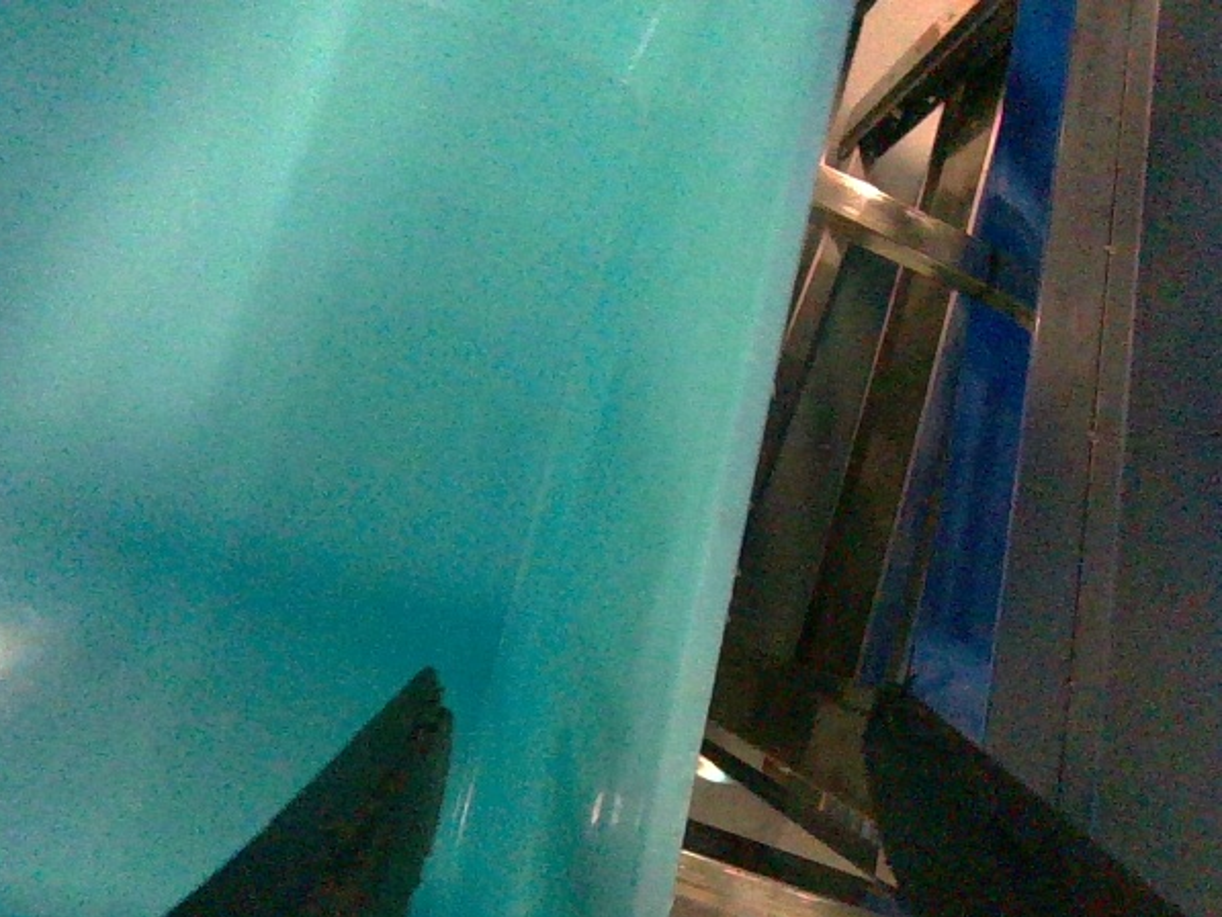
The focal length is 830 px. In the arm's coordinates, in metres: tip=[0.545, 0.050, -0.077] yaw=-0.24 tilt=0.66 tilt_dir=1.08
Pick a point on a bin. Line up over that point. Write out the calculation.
Bin: at (222, 410)
Spot straight below the gripper: (656, 693)
Error right in the picture: about -0.069 m
Error up in the picture: about 0.047 m
Picture right, in the arm's axes = (cos(yaw), sin(yaw)) = (cos(-0.24), sin(-0.24)) = (0.971, -0.238)
Picture up, in the arm's axes = (-sin(yaw), cos(yaw)) = (0.238, 0.971)
Move = error right * picture right + error up * picture up = -0.069 * (0.971, -0.238) + 0.047 * (0.238, 0.971) = (-0.056, 0.062) m
Goal = tip + move = (0.545, 0.050) + (-0.056, 0.062) = (0.489, 0.112) m
Length of the move = sqrt((-0.056)^2 + 0.062^2) = 0.084 m
Already lined up (within 0.02 m)? 0.084 >= 0.02, so no
